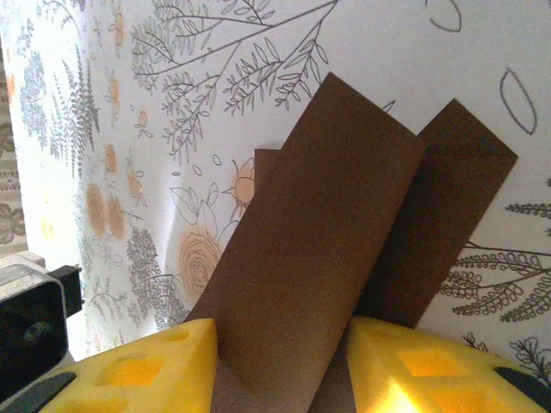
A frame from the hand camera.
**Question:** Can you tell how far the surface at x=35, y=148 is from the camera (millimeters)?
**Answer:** 389 millimeters

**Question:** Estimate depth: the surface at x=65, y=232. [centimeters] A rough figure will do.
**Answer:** 33 centimeters

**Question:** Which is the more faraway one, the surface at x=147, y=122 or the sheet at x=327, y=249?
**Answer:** The surface at x=147, y=122

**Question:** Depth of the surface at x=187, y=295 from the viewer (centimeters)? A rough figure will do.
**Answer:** 17 centimeters

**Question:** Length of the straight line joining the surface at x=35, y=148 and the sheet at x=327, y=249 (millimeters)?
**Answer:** 434 millimeters

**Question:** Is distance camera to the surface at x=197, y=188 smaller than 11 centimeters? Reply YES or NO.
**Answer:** NO

